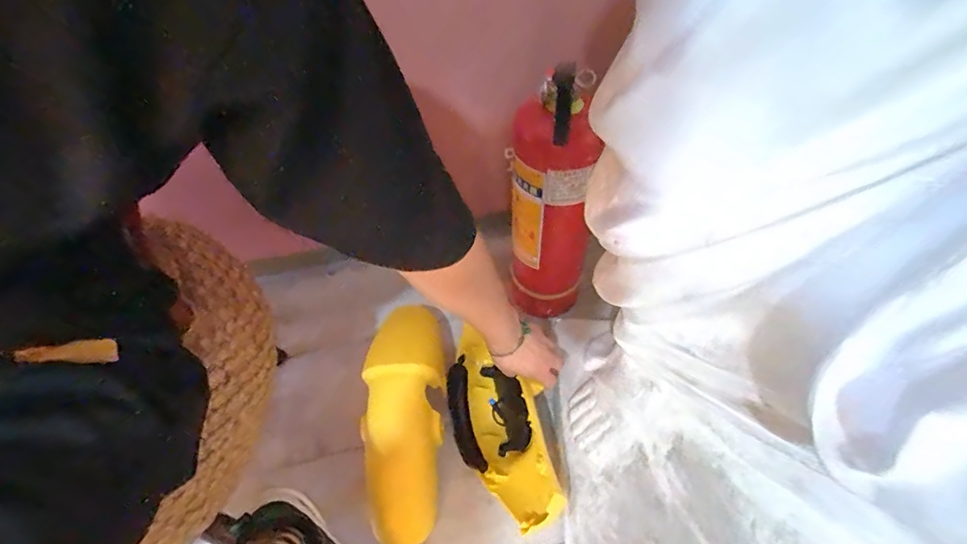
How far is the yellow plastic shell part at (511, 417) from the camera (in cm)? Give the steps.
Endpoints: (477, 332), (521, 532)
Actual span: about 30.1 cm
Apparent span = sqrt((521 - 477)^2 + (532 - 332)^2) = 205 px
Focal length: about 450 px
Depth = focal length * actual span / apparent span = 450 * 30.1 / 205 = 66.1 cm
